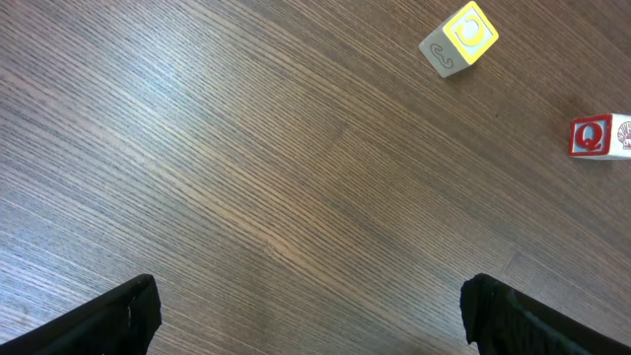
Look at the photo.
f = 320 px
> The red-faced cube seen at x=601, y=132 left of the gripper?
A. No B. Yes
A
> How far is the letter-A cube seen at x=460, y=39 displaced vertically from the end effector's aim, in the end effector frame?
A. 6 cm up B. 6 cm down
A
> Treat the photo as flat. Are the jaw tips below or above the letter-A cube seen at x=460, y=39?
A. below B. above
A
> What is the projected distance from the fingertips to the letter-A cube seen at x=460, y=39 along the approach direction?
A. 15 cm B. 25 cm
A
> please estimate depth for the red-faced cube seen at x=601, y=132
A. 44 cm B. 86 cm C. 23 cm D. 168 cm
C
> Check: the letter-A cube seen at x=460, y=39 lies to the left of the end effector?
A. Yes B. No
B
